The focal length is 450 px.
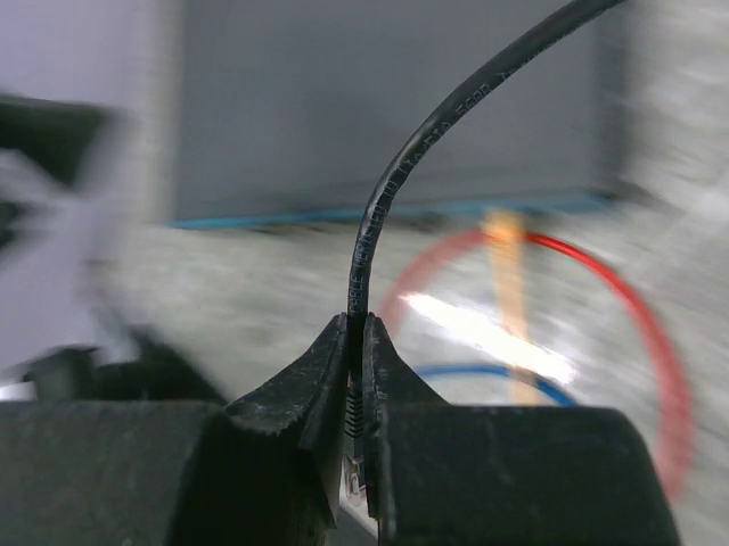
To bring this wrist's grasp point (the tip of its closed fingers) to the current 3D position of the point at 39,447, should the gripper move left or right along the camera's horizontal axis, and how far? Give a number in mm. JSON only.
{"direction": "left", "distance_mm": 19}

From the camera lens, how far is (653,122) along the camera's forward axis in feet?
0.78

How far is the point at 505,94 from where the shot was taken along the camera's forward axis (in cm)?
24.5

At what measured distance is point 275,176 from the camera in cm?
36.4

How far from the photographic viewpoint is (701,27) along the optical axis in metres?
0.23

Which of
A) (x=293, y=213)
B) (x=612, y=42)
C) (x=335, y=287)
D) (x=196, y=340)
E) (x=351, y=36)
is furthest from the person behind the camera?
(x=196, y=340)

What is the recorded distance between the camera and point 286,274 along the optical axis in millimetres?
419

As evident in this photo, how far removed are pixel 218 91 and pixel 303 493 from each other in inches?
16.81

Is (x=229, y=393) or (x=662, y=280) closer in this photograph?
(x=662, y=280)

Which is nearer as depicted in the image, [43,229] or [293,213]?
[293,213]

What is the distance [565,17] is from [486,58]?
0.16m

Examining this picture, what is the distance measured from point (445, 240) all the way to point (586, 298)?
0.326 ft

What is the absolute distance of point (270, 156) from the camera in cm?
36.7

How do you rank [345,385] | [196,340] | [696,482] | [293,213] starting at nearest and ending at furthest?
1. [345,385]
2. [696,482]
3. [293,213]
4. [196,340]

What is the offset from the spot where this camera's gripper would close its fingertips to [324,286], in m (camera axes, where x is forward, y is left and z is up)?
(0.241, 0.037, 0.005)

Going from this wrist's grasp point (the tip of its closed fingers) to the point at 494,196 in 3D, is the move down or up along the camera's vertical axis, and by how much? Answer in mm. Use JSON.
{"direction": "up", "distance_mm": 60}

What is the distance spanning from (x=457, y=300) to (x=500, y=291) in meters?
0.03

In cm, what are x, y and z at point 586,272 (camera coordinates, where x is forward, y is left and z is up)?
(26.0, -12.4, -0.1)

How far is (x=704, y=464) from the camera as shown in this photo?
0.739ft

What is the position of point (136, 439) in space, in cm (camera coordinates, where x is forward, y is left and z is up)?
(3.2, 1.7, -1.2)

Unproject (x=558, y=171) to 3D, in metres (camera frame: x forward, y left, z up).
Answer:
(0.228, -0.095, 0.051)

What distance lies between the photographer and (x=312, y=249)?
0.40 meters

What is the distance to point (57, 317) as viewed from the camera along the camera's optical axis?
72.1cm

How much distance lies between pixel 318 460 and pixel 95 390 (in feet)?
1.60

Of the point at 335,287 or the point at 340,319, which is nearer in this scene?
the point at 340,319

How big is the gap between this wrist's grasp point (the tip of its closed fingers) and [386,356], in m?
0.04

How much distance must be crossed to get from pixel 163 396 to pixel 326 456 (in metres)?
0.52
